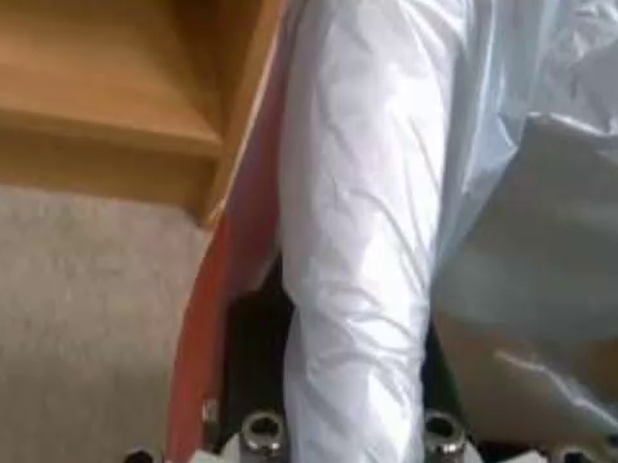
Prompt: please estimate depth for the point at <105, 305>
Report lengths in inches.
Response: 16.6 inches

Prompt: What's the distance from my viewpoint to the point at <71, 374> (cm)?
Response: 39.2 centimeters

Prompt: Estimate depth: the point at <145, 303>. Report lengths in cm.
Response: 43.5 centimeters

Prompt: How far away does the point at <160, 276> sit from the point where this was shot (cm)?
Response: 44.9 centimeters

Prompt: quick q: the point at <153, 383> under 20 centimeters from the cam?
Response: No

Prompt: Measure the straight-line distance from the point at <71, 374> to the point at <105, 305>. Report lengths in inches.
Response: 1.8 inches

